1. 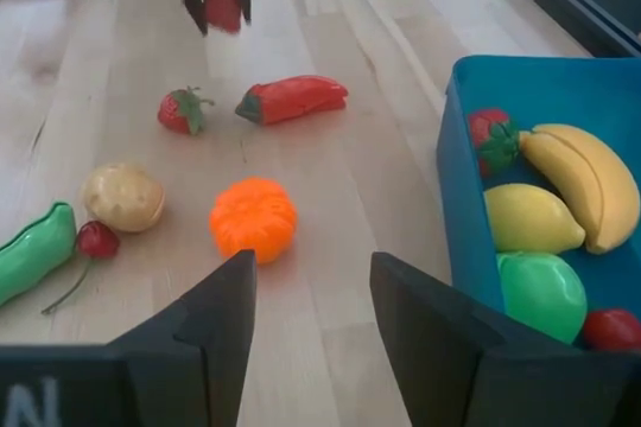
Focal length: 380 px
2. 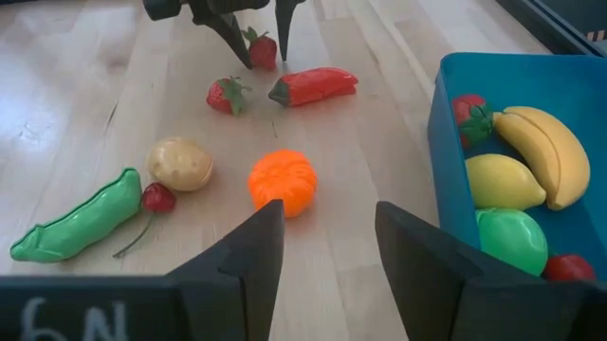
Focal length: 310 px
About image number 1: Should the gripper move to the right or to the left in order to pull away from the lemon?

Left.

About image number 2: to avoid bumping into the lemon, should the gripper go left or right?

Left.

